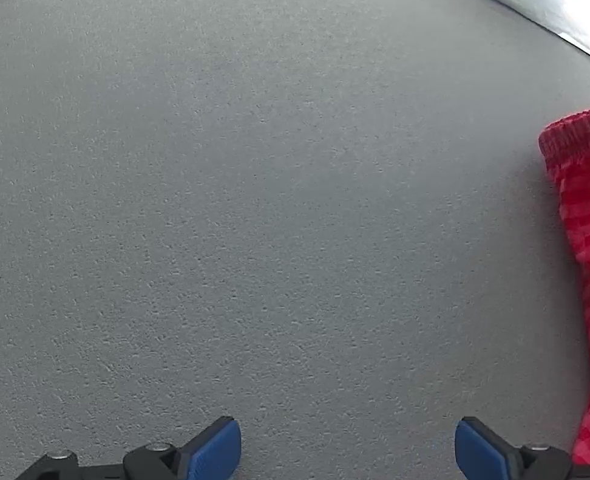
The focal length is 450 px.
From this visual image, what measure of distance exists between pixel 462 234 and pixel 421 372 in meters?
0.082

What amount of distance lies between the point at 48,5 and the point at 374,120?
0.262 m

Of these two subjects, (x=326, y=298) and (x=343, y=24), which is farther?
(x=343, y=24)

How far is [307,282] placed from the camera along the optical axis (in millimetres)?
195

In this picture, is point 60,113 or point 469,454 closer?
point 469,454

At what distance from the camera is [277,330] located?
181 mm

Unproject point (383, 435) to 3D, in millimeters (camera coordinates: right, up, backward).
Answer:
(35, -77, -165)

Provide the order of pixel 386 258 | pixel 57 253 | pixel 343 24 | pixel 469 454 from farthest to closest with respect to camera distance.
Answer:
pixel 343 24, pixel 386 258, pixel 57 253, pixel 469 454

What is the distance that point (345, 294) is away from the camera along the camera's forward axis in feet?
0.640

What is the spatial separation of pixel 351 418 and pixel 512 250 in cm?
13.3

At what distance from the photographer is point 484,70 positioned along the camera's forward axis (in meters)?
0.322

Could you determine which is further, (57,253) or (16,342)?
(57,253)

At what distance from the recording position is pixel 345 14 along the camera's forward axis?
1.044ft

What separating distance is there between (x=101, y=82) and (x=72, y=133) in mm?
42

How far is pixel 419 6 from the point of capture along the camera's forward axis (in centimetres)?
35.6

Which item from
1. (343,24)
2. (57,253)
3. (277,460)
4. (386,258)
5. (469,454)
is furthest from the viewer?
(343,24)

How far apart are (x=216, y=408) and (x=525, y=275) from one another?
0.173 metres

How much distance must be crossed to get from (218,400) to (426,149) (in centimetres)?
18.0

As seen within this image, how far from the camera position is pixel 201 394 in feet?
0.530

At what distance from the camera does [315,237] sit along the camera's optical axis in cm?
20.7

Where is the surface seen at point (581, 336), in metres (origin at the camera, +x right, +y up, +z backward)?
(0.158, -0.048, -0.210)

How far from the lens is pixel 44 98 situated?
0.735 ft

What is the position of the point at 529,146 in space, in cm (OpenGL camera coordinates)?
(16.0, 7.1, -28.3)
